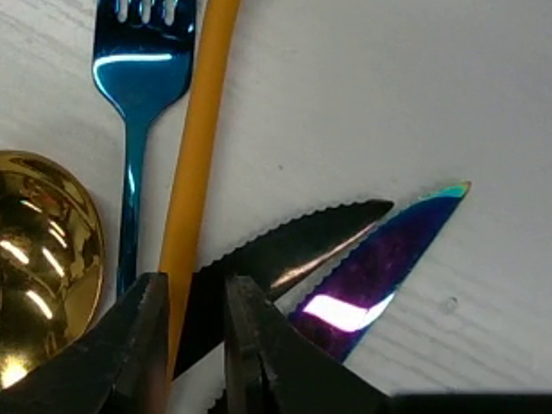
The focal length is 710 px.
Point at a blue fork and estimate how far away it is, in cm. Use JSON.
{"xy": [146, 51], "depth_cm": 16.5}
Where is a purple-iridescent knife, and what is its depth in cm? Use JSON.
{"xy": [352, 296], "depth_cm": 16.8}
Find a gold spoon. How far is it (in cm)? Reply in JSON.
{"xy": [13, 224], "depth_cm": 14.7}
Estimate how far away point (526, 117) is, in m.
0.170
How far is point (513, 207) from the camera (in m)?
0.171
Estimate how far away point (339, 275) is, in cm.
16.8
